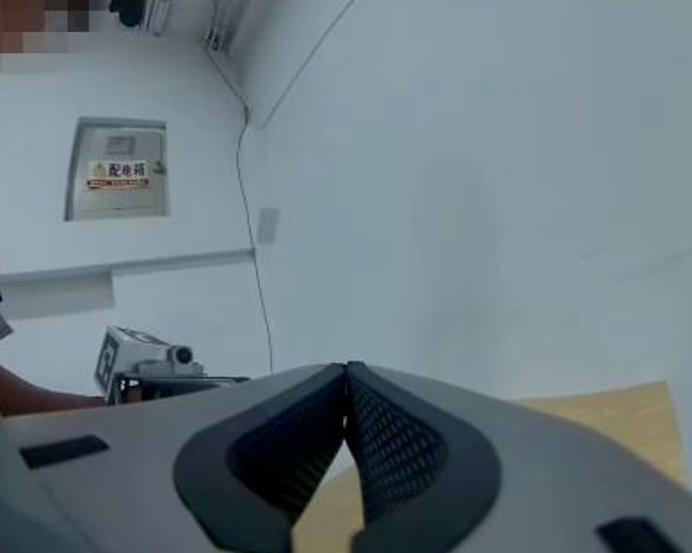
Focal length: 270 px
Point column 134, row 244 has a depth from the camera of 36.8 inches.
Comparing how far point column 180, row 66 and point column 545, row 361 are from the camera, the farther is point column 180, row 66.
In the comparison between point column 105, row 207 and point column 463, row 34, the closer to the camera is point column 463, row 34.
From the lens, point column 144, row 24 is about 38.2 inches away.
